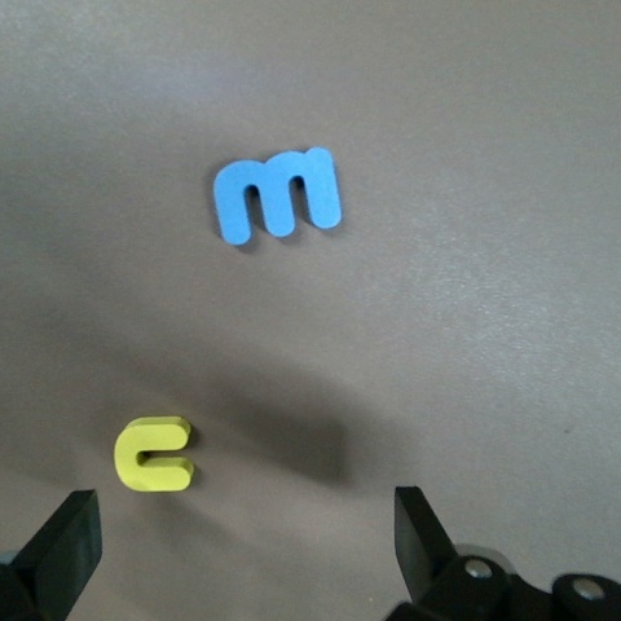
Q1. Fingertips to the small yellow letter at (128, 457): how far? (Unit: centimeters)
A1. About 4.1 centimeters straight-line.

